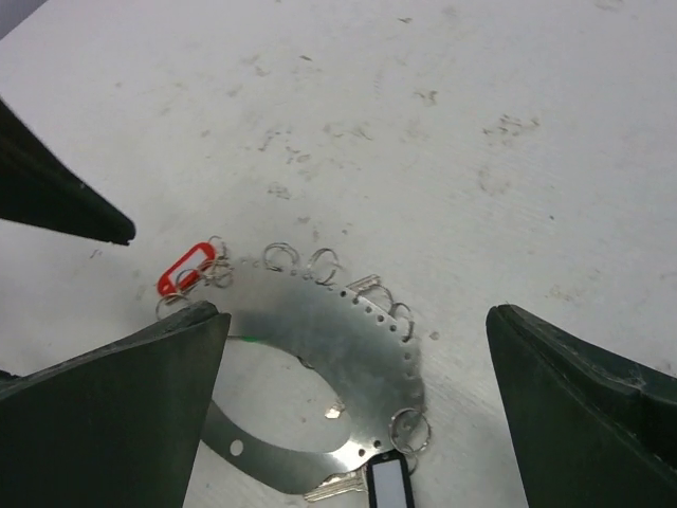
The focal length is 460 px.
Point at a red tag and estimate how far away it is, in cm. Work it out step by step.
Location: (200, 254)
Edge pixels: (160, 295), (213, 246)
Span in pixels = √((213 - 160)² + (295 - 246)²) = 72 px
True span ≈ 5.0 cm
Distance from the camera = focal length × true span / span in pixels = 460 × 5.0 / 72 = 31.9 cm
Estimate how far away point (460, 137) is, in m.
0.33
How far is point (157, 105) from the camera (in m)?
0.42
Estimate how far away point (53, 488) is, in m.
0.07
